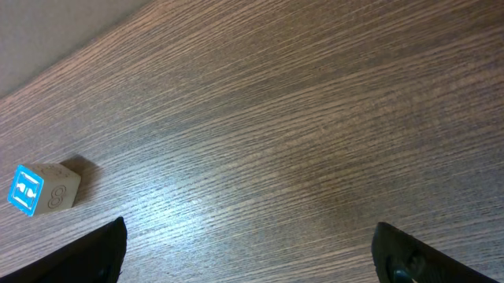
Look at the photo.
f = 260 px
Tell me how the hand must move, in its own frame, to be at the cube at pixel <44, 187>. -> 0.145 meters to the left / 0.033 meters down / 0.075 meters forward
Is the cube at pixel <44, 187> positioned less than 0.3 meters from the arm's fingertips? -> Yes
